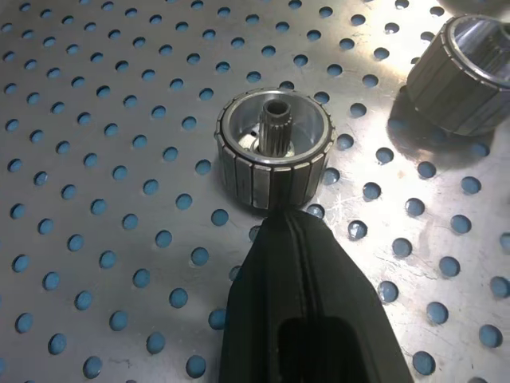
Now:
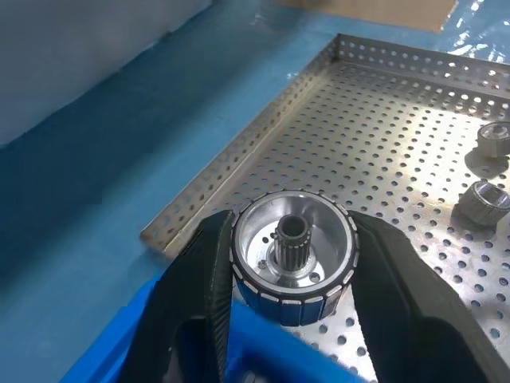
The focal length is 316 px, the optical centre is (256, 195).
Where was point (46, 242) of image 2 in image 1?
out of view
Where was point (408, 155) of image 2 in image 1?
out of view
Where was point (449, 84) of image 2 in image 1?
out of view
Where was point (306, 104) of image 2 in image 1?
out of view
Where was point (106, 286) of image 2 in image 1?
out of view
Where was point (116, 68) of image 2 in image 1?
out of view
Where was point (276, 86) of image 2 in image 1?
out of view
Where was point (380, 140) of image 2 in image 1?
out of view
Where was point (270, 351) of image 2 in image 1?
out of view
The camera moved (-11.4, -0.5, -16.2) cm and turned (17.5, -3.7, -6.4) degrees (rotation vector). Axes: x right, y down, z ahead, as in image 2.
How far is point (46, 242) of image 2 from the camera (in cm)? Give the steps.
Same point in image 1: out of view, so can't triangulate
Depth ≈ 30.6 cm
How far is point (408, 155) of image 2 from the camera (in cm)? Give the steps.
Same point in image 1: out of view, so can't triangulate
Depth ≈ 33.3 cm
